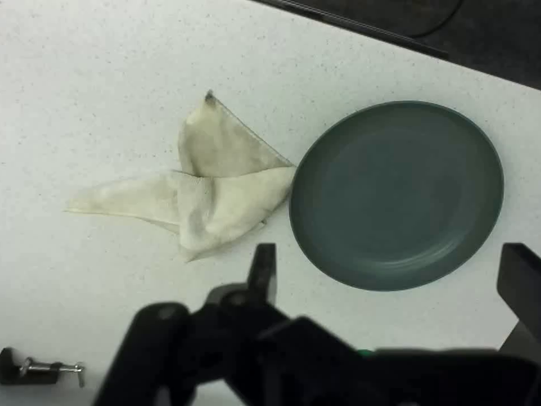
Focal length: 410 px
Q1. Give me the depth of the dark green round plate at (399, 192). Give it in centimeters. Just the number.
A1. 49.9

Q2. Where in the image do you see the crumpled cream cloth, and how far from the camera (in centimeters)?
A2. (219, 209), 49.7 cm

